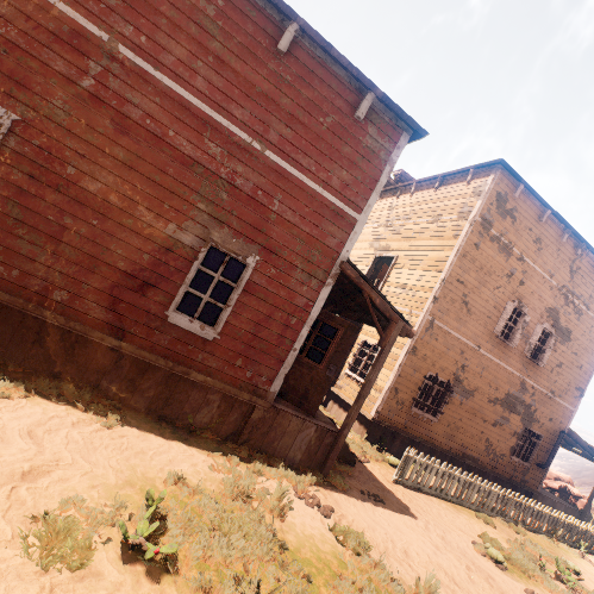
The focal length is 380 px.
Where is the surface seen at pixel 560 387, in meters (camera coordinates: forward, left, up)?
(16.51, -11.50, -3.95)

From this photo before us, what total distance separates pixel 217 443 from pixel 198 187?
4528 mm

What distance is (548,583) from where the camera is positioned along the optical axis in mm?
8060

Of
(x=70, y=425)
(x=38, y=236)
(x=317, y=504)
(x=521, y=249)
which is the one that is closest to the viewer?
(x=70, y=425)

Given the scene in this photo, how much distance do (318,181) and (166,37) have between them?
327cm

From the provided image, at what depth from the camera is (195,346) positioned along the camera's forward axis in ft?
21.9

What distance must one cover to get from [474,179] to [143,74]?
12669mm

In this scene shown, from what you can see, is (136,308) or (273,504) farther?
(136,308)

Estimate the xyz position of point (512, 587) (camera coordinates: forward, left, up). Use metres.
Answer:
(7.23, -4.16, -5.60)

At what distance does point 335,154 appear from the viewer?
720 cm

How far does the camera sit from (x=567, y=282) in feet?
52.1

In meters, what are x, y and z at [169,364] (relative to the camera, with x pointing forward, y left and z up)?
(6.47, 2.16, -1.15)

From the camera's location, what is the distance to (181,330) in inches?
259

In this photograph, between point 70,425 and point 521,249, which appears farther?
point 521,249

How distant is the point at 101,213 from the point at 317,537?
5.78 m

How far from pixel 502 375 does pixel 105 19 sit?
16.2 metres

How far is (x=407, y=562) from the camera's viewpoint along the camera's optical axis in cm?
603

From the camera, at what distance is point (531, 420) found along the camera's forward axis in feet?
52.8

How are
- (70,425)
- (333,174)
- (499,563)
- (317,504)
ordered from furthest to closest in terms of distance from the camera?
(499,563)
(333,174)
(317,504)
(70,425)

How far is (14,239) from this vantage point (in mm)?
5580

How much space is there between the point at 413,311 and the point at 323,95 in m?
8.95

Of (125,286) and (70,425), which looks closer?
(70,425)

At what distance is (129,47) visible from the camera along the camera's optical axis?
5.81 m
